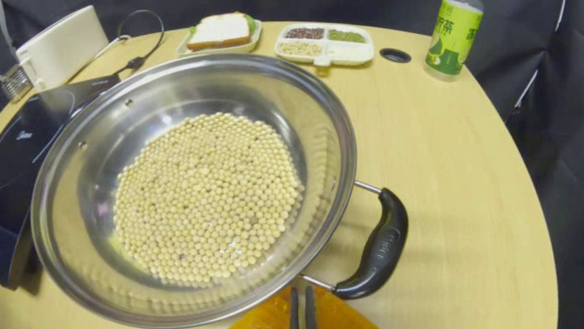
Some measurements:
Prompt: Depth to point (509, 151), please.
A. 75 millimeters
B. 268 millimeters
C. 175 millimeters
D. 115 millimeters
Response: B.

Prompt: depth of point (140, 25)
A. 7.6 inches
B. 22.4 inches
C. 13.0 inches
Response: B.

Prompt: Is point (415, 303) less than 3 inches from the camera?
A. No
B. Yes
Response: A.

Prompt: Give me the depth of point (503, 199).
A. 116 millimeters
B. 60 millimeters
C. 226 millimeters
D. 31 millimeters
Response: C.

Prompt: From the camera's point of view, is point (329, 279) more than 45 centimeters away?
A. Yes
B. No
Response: B.

